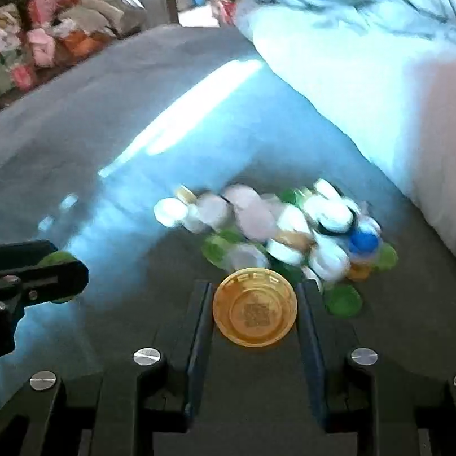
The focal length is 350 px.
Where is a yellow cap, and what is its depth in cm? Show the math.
Pixel: (255, 315)
Edge pixels: (255, 268), (255, 347)
Size in the image = 347 - 268 = 79 px
True size ≈ 2.6 cm
Distance from the camera = focal length × true size / size in the image = 350 × 2.6 / 79 = 11.5 cm
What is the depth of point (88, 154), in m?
0.516
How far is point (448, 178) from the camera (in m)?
0.303
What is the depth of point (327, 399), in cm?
6.7
